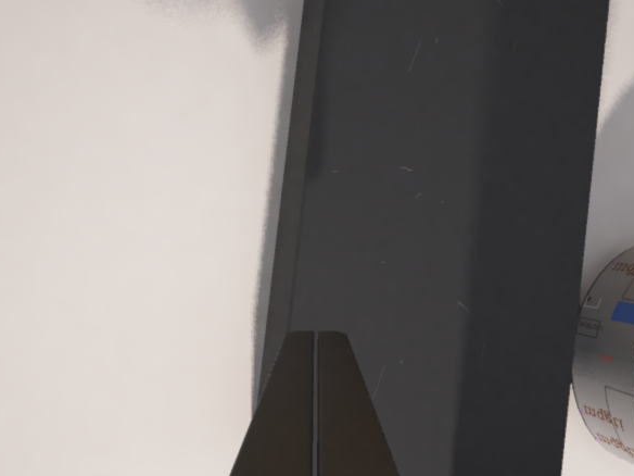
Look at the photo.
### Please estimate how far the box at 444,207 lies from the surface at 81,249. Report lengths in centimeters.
9.9 cm

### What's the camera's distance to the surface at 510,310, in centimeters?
16.0 cm

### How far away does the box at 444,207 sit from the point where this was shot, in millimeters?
152 mm

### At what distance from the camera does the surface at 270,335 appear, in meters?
0.152 m

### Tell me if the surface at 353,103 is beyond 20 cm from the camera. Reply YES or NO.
NO

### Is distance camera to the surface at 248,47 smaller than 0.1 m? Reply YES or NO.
NO

